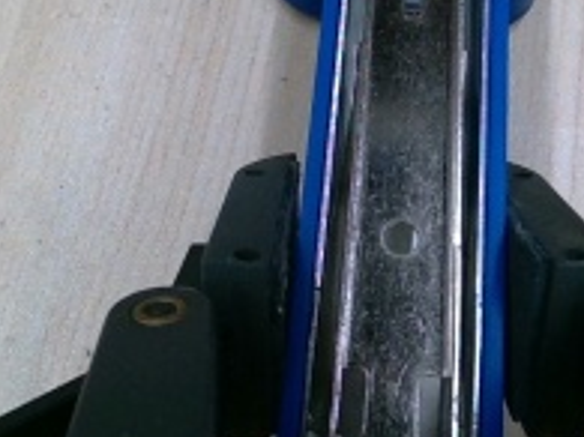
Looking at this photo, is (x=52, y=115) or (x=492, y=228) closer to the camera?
(x=492, y=228)

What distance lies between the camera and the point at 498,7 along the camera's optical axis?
0.292 feet

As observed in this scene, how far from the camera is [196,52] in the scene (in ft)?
0.42

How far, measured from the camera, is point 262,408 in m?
0.08

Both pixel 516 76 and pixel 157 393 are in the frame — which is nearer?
pixel 157 393

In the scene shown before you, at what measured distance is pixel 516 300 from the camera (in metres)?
0.08

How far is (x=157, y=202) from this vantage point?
120 millimetres

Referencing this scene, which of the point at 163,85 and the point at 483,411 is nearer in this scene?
the point at 483,411

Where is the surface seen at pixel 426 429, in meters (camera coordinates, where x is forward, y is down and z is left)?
(0.079, 0.026, -0.017)

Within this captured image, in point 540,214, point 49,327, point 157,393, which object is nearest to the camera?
point 157,393

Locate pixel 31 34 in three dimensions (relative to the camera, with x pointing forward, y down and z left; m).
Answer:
(0.131, -0.036, 0.051)

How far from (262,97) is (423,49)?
0.129 ft

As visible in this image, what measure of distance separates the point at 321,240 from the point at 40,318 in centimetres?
5.9

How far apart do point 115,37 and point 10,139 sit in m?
0.03

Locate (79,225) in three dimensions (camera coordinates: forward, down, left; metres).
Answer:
(0.120, 0.001, 0.038)

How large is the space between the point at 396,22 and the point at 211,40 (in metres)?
0.05

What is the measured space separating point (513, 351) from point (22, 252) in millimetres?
86

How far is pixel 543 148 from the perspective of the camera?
0.12 m

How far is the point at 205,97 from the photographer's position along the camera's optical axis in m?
0.12

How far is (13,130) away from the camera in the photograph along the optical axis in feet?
0.41

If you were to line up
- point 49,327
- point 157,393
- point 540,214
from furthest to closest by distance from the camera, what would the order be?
point 49,327 → point 540,214 → point 157,393

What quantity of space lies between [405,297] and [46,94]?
83mm

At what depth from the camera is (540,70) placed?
4.75 inches
